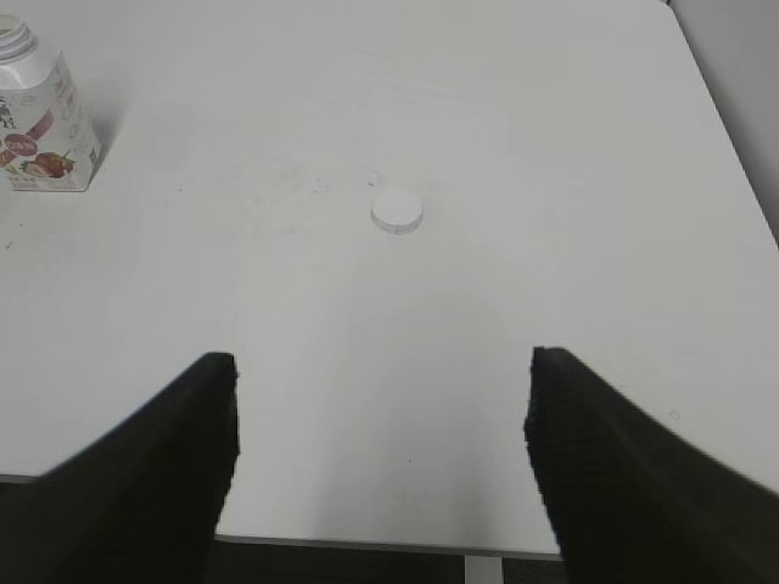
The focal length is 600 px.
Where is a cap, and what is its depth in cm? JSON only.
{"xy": [397, 211], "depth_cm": 44.3}
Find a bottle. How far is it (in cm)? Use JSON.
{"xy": [43, 121], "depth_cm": 39.2}
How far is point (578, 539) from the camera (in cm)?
9.8
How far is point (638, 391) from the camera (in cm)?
36.6
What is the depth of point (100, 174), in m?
0.456
